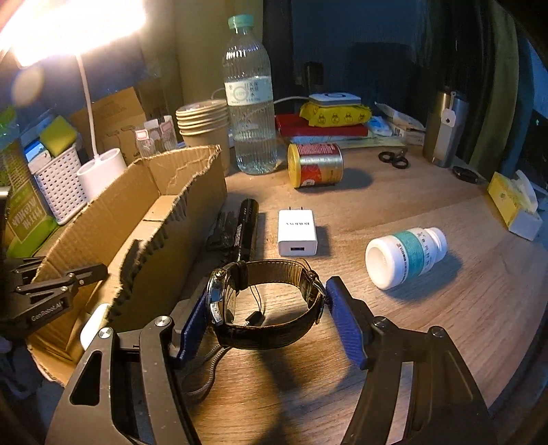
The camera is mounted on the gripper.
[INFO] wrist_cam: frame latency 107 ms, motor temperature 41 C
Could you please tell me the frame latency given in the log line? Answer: 107 ms
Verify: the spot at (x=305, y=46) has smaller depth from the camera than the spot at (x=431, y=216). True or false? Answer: false
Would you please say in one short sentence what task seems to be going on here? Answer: The gripper seems to be picking up or placing a wristwatch near an open cardboard box.
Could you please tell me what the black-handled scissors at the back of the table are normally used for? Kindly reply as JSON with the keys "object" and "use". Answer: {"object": "scissors", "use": "cutting materials such as paper or tape"}
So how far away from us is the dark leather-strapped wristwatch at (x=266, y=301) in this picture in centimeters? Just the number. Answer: 16.1
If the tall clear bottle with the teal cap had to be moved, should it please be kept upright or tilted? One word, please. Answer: Upright
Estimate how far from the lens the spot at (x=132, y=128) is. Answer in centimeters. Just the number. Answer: 27.7
